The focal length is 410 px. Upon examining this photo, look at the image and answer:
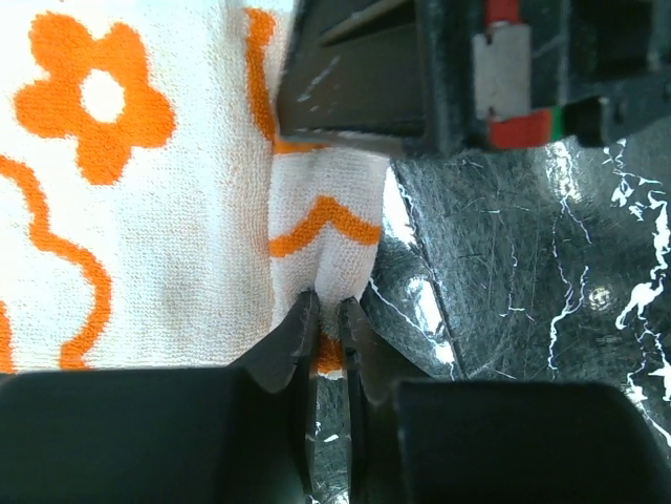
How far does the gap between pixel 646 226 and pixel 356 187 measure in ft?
0.37

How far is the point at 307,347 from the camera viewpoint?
3.82 inches

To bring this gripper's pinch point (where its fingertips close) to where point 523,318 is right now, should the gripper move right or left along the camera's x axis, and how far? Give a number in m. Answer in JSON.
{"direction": "right", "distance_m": 0.075}

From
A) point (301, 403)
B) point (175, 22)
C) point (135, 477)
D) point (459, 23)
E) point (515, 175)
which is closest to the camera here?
point (135, 477)

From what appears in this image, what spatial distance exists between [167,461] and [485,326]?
0.484 feet

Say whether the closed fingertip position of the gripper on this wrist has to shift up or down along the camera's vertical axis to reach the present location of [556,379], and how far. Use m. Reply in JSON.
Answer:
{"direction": "down", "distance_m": 0.031}

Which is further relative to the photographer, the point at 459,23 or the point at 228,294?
the point at 228,294

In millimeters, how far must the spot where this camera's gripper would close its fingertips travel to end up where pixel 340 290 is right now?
14

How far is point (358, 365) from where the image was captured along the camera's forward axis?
85mm

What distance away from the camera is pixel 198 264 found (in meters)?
0.14

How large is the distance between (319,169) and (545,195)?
0.277ft

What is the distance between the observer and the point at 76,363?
5.50 inches

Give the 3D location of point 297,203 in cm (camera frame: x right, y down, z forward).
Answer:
(-1.3, -1.7, 13.5)

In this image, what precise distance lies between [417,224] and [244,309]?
2.74 inches

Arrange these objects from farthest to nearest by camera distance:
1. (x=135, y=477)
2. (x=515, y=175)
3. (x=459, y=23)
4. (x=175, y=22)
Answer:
1. (x=515, y=175)
2. (x=175, y=22)
3. (x=459, y=23)
4. (x=135, y=477)

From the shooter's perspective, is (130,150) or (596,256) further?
(596,256)

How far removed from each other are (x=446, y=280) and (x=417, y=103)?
0.307 ft

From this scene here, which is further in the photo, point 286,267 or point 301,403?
point 286,267

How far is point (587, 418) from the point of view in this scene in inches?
1.27

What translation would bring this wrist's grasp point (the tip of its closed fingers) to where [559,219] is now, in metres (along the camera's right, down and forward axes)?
(0.085, -0.033, 0.002)

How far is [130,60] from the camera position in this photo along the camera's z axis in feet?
0.41

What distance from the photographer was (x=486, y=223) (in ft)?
0.50

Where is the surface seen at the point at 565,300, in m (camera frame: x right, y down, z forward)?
(0.089, 0.017, 0.157)

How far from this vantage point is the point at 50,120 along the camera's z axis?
12.8cm

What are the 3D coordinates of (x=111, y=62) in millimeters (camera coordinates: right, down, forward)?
(-71, -61, 127)

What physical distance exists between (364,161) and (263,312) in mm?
63

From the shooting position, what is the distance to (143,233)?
13.5cm
